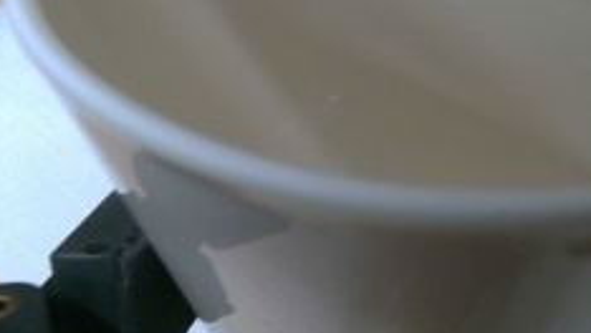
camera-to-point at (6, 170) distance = 17 cm
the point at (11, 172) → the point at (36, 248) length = 3 cm
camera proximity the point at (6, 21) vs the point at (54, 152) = The point at (54, 152)
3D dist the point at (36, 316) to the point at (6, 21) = 19 cm
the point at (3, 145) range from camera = 18 cm
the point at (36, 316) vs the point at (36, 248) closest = The point at (36, 316)
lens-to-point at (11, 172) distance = 17 cm
